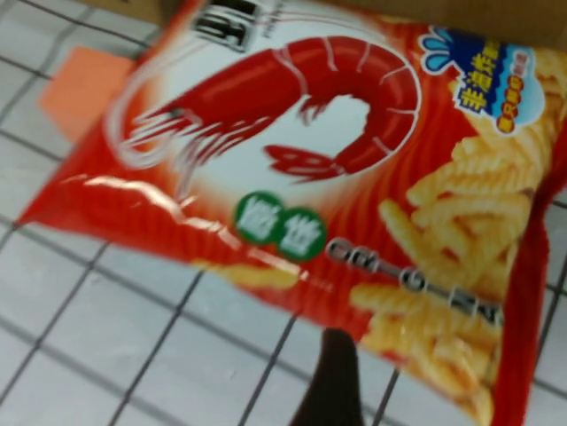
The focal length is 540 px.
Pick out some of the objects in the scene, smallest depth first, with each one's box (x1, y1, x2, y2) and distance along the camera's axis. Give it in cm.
- red shrimp chips bag: [20, 0, 567, 426], 19.8 cm
- orange block: [39, 47, 135, 143], 25.0 cm

